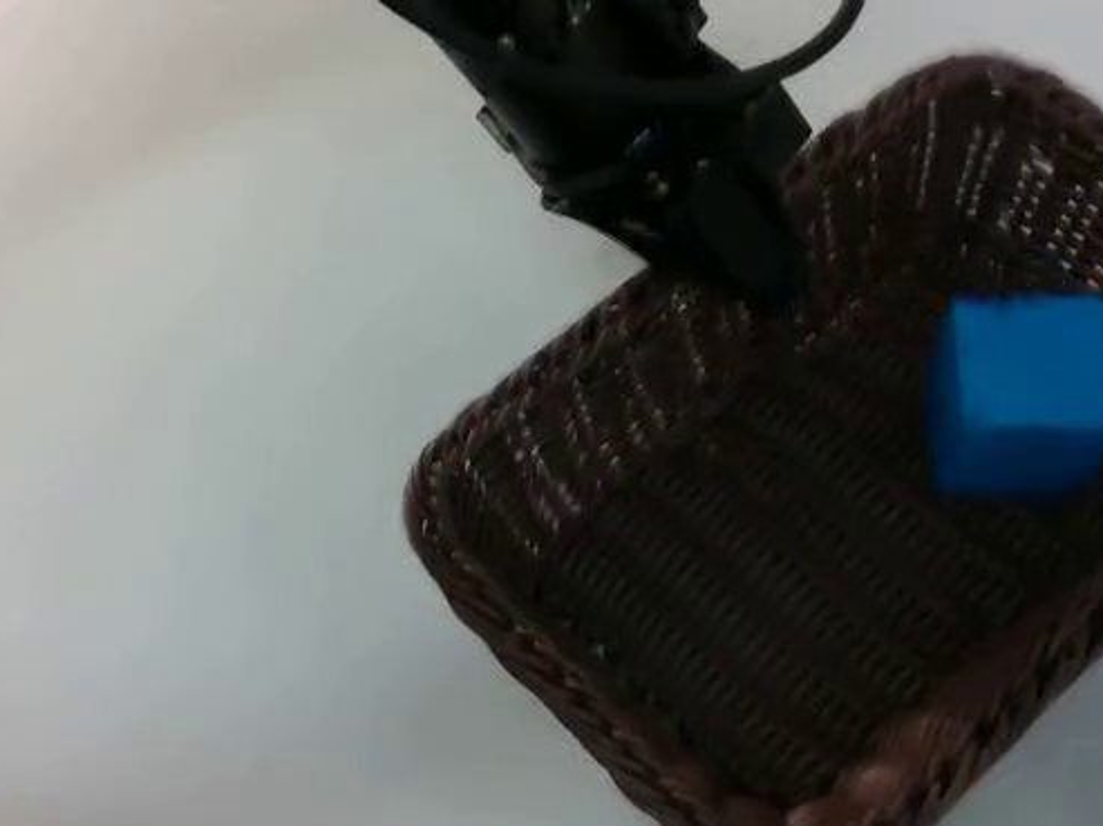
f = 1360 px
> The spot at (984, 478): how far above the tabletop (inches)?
1.1
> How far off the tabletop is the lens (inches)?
18.1
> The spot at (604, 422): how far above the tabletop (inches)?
1.4
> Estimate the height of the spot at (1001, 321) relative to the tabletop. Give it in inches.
2.6
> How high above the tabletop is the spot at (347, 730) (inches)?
0.0
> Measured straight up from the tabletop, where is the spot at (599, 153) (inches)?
5.5
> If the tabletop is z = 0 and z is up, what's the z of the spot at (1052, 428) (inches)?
2.5
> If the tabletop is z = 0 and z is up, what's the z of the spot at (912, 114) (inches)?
2.7
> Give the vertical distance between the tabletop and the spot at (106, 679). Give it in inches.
0.0
